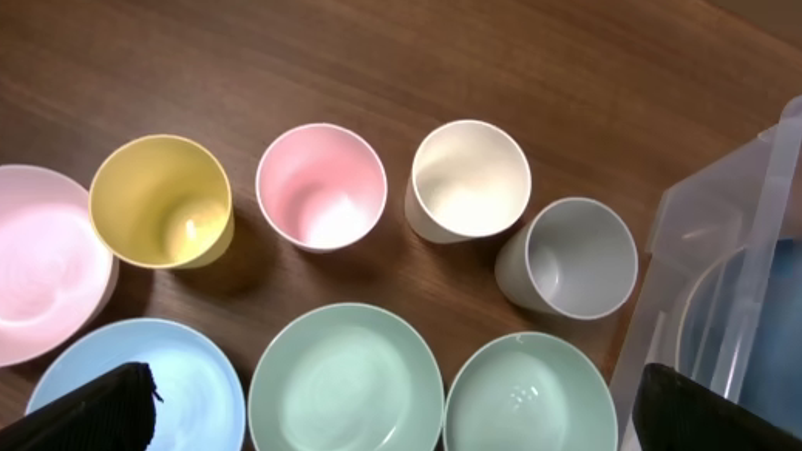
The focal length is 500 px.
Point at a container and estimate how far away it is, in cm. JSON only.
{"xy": [768, 178], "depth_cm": 29.3}
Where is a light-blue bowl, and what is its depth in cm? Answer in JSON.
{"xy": [181, 386], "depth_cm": 33.3}
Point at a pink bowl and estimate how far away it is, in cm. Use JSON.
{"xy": [3, 266], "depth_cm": 33.3}
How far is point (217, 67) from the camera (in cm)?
39.1
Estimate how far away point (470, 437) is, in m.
0.355
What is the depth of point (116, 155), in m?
0.282
